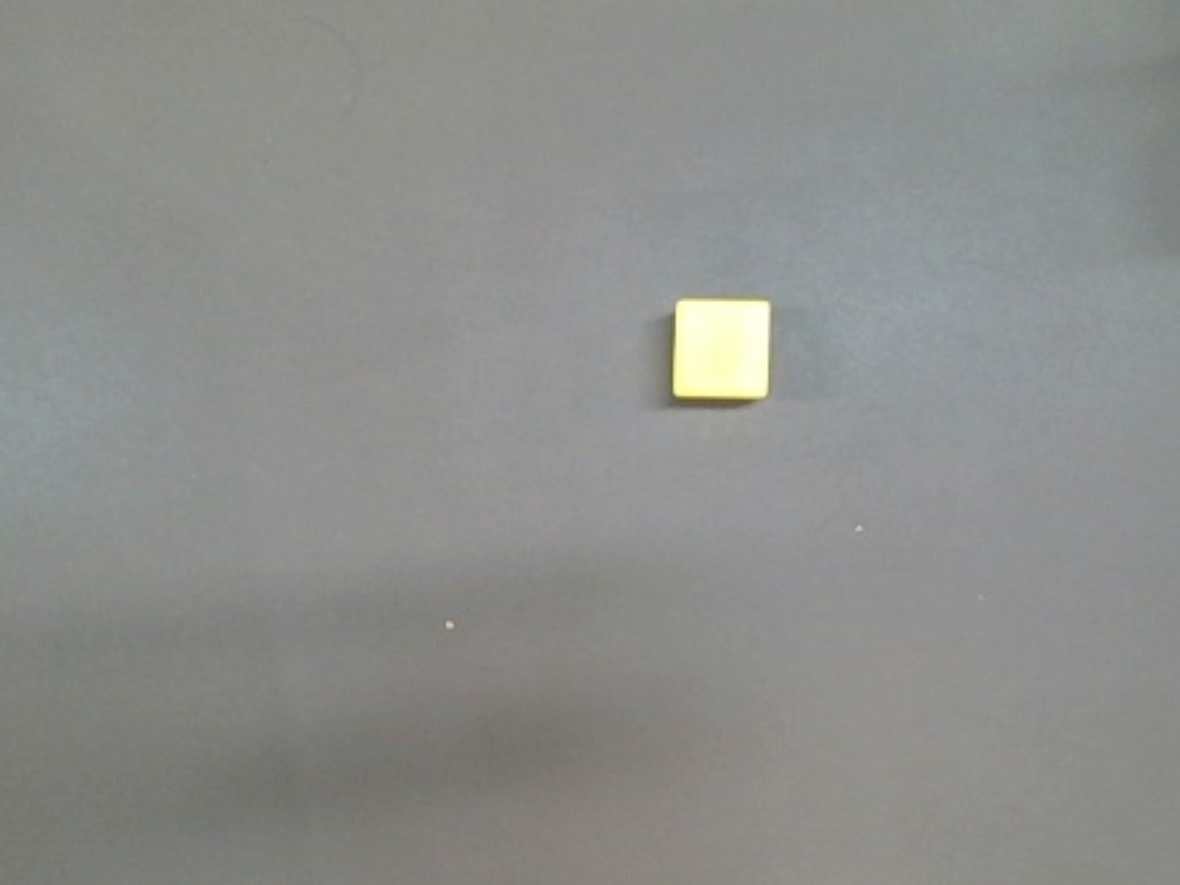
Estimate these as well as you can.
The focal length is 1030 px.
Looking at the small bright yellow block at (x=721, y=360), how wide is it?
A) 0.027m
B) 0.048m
B

